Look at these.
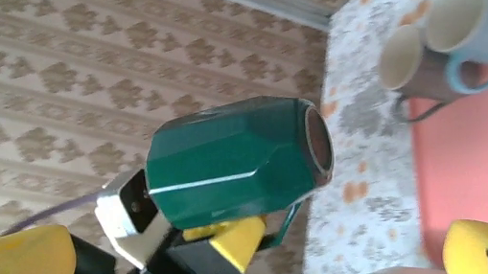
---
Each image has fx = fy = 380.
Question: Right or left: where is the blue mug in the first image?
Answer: Right

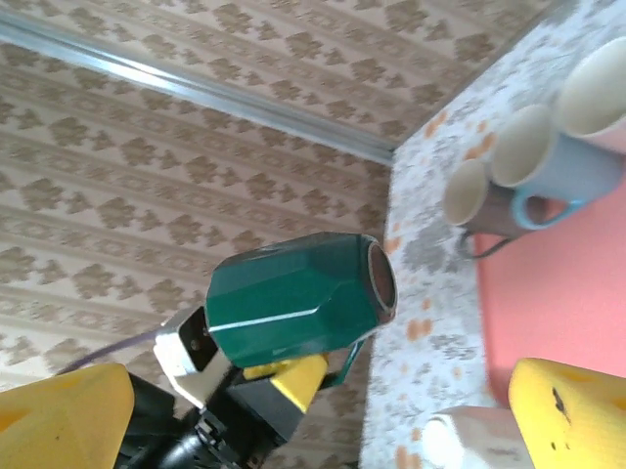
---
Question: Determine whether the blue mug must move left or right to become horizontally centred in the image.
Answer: Left

